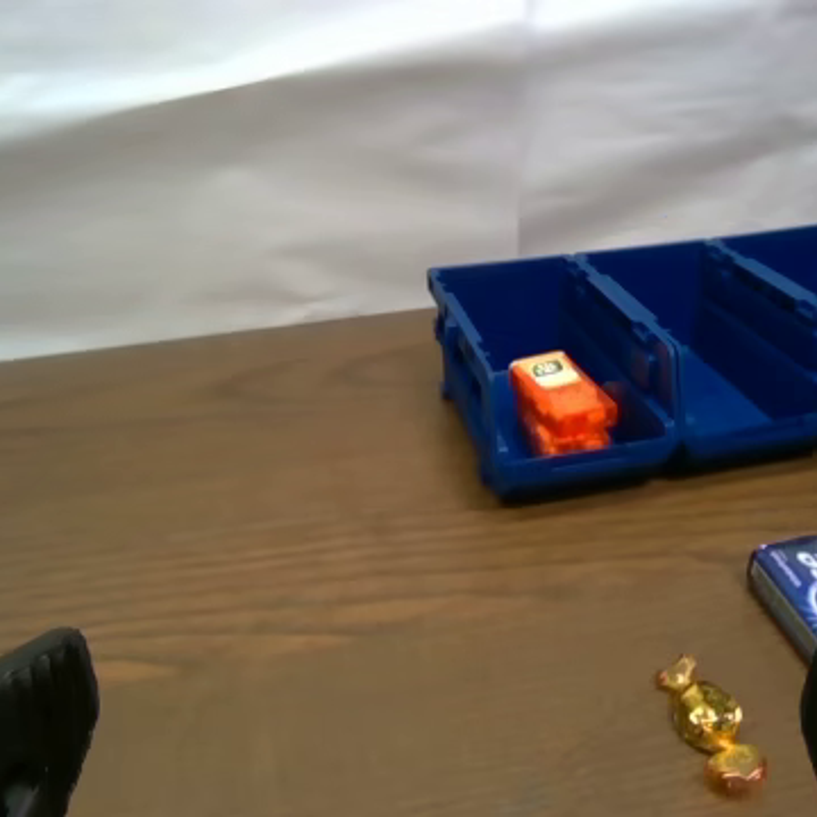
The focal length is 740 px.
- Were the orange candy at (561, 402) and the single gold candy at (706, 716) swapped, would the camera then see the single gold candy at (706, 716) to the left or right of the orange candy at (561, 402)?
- left
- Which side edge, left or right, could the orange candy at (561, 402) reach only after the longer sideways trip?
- left
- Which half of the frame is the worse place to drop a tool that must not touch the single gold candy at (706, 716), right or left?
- right
